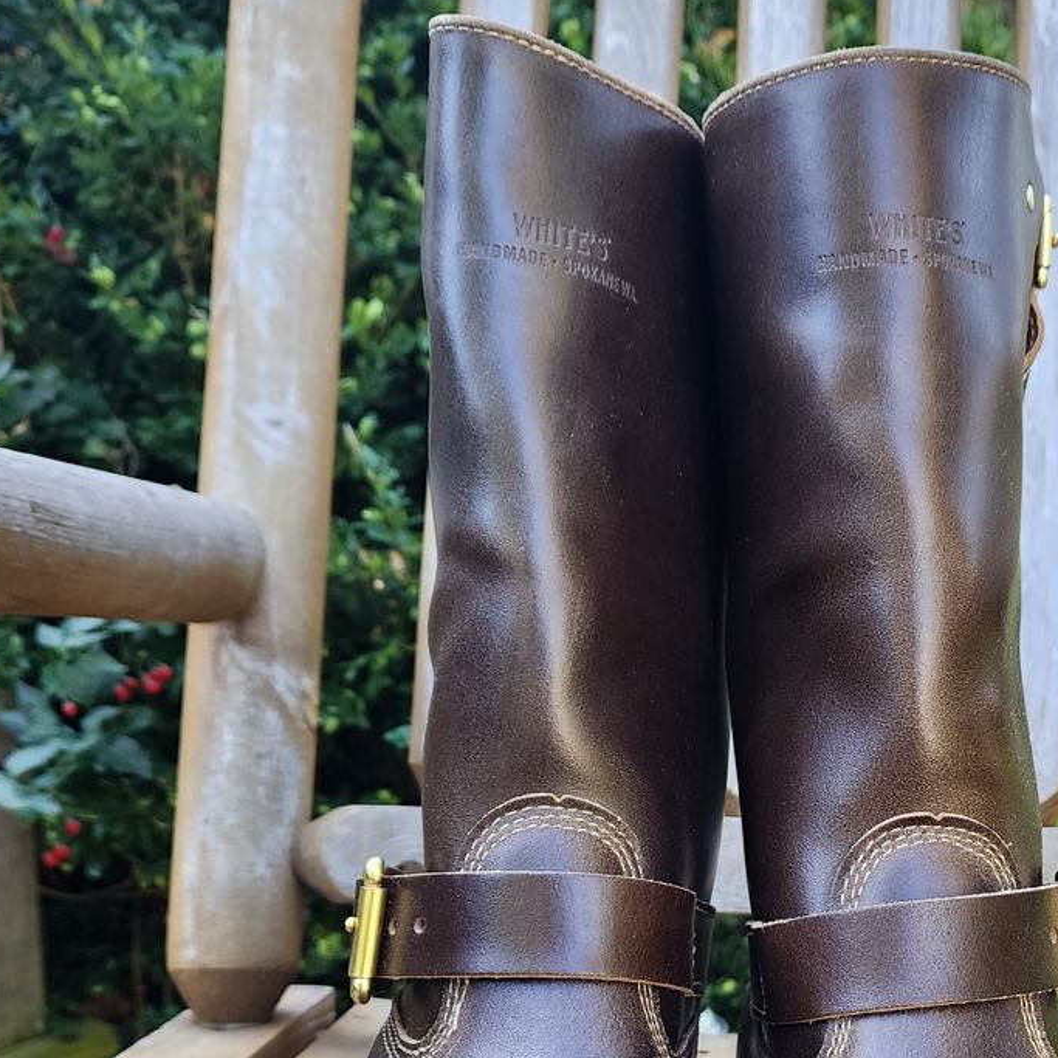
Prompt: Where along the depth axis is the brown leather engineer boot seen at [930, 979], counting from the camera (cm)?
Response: 43.9

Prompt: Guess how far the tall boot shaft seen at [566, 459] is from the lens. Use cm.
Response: 48.6

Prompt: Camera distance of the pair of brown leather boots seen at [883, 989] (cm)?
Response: 44.1

